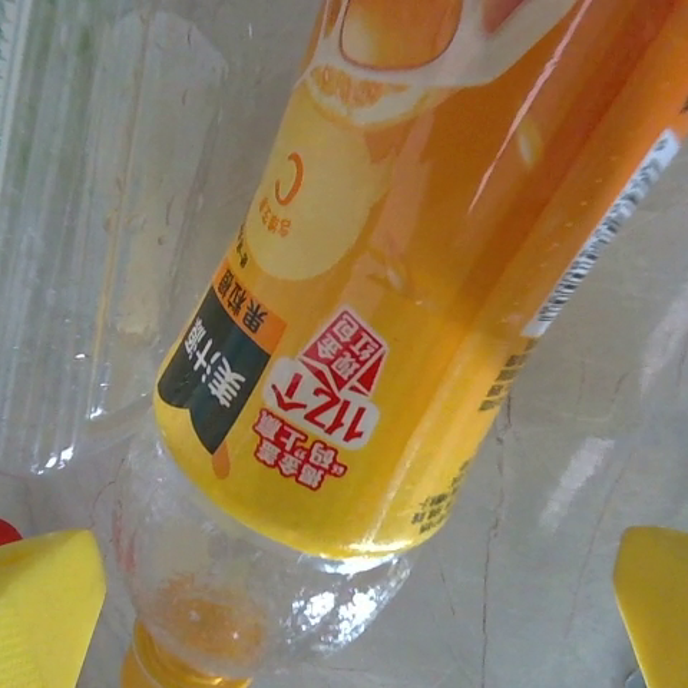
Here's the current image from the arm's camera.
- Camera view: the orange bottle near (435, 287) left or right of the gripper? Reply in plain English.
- To line up with the orange bottle near (435, 287), the gripper must shift right.
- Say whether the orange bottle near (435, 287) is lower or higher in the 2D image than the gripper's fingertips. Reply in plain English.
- In the 2D image, the orange bottle near (435, 287) appears higher than the gripper's fingertips.
